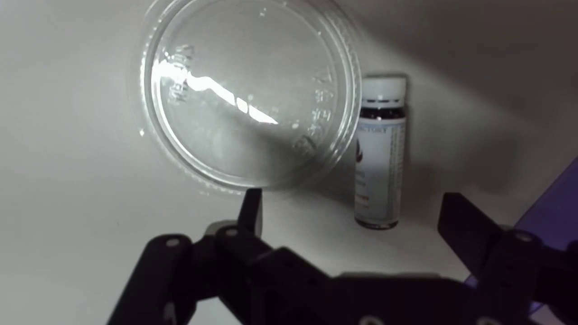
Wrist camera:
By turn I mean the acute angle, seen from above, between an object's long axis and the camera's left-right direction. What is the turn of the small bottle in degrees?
89

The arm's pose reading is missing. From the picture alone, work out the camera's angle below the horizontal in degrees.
73

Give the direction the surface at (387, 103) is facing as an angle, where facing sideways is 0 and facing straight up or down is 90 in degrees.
66

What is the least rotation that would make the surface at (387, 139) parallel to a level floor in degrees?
6

